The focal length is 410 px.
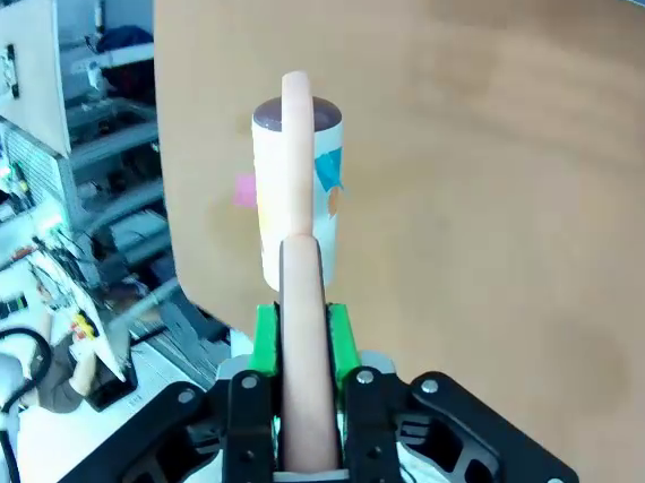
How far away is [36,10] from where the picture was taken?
102.4 cm

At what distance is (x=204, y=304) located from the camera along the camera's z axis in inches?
28.80

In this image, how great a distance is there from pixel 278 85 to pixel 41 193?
5.248 ft

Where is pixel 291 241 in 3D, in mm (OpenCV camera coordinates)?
(-12, 0, 161)

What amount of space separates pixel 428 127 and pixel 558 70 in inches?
5.14

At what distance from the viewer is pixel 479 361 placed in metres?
0.434

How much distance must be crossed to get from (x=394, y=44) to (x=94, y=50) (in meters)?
2.274

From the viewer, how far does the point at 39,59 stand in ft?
3.705

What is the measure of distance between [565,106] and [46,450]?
3504 millimetres

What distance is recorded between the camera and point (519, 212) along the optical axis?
0.339m

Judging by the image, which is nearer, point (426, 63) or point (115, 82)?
point (426, 63)

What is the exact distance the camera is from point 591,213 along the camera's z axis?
0.298m

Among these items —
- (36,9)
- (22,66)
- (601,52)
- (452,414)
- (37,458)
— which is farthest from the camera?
(37,458)

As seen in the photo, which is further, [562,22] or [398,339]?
[398,339]

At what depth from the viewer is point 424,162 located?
0.373 m

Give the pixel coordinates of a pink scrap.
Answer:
[244,190]

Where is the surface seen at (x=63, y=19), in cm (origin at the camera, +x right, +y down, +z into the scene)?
(-189.8, -164.7, 228.2)

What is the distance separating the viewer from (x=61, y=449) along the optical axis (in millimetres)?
2374
